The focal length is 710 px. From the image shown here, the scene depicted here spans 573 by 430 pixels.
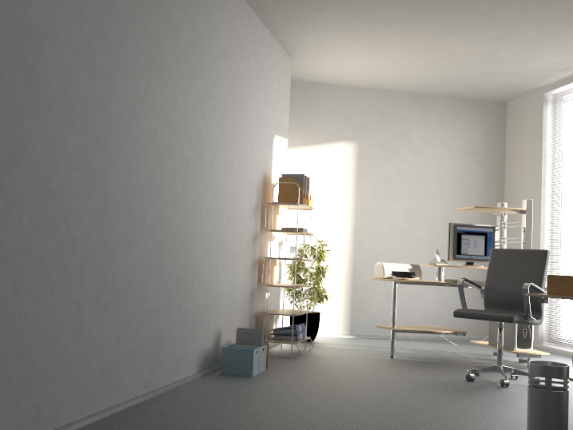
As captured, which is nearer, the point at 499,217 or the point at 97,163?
the point at 97,163

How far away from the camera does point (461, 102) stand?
8848 mm

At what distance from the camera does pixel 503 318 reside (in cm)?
526

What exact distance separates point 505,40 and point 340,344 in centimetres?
348

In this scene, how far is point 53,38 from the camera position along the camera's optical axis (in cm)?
314

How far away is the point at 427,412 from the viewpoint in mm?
4238

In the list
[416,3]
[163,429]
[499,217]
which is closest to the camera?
[163,429]

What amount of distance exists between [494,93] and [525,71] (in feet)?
3.23

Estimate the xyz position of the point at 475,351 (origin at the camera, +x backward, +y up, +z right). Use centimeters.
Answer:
(-756, -144, 200)

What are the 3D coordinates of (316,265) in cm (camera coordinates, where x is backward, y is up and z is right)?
(-831, -59, 35)

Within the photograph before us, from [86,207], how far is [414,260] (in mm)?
5744

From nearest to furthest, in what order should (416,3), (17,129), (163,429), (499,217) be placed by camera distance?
1. (17,129)
2. (163,429)
3. (416,3)
4. (499,217)

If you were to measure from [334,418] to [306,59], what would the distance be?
4.51 meters

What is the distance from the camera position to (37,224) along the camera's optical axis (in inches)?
121

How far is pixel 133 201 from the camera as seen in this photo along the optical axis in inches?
156

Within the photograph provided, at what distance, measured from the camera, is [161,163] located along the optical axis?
432cm

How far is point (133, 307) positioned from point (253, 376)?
148 centimetres

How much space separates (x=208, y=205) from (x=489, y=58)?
3634 millimetres

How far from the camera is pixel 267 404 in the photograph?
13.8ft

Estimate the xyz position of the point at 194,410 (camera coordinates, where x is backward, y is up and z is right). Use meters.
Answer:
(-3.95, -1.09, -0.51)

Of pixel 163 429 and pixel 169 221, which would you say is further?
pixel 169 221

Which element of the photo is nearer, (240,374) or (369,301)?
(240,374)

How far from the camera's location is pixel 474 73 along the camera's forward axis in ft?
25.3
